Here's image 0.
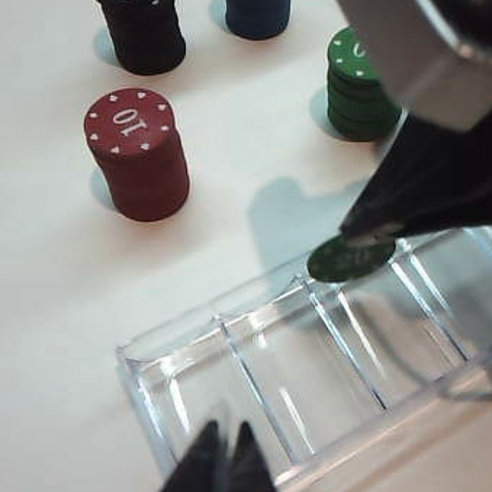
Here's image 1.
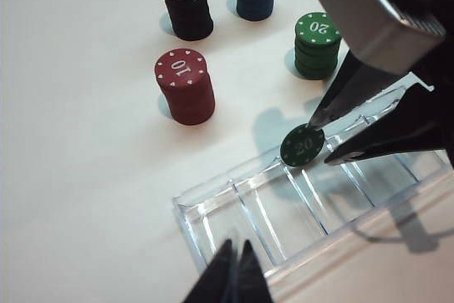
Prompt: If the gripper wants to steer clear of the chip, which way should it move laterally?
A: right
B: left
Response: B

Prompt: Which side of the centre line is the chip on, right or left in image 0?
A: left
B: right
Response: B

